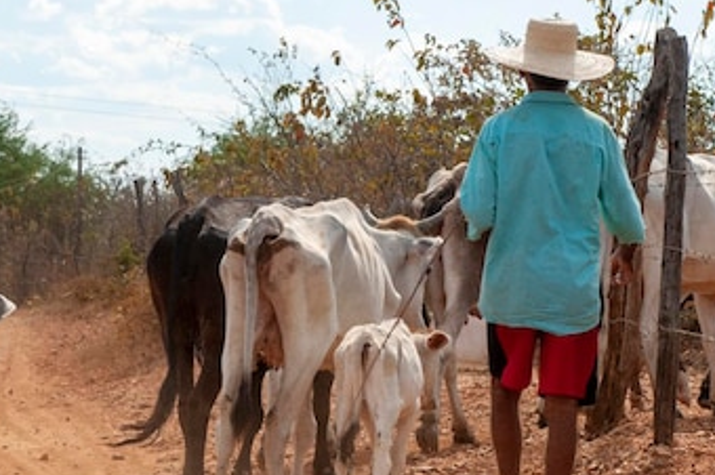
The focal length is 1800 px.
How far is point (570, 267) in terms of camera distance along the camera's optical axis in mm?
7619

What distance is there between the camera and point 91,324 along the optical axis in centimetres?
2821

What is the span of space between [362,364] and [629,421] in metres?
2.34

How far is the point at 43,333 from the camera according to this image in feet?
93.8

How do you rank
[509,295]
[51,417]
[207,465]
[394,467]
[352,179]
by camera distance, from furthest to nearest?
1. [352,179]
2. [51,417]
3. [207,465]
4. [394,467]
5. [509,295]

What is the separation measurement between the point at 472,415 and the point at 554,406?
5.51 metres

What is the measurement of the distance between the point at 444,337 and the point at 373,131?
930 centimetres

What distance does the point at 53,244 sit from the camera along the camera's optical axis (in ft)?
152

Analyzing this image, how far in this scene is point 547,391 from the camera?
767cm

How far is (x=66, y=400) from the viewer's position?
1786cm

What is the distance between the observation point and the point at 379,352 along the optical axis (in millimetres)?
8950

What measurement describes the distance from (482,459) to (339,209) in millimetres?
1856

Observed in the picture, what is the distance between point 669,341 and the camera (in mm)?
9197

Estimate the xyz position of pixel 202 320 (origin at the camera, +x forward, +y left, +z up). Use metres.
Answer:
(10.52, 0.90, -0.49)

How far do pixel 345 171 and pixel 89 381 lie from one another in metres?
3.63

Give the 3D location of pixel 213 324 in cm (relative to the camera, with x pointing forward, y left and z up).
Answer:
(1044, 83, -51)

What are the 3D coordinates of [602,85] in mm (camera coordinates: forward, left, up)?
(14744, -2000, 1245)

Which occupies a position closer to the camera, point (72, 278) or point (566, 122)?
point (566, 122)

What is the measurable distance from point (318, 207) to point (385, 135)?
8.43 metres

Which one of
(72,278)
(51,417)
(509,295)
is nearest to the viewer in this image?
(509,295)

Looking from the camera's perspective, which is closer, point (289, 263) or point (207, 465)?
point (289, 263)

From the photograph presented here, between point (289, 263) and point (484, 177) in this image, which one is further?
point (289, 263)

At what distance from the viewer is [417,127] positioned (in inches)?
707
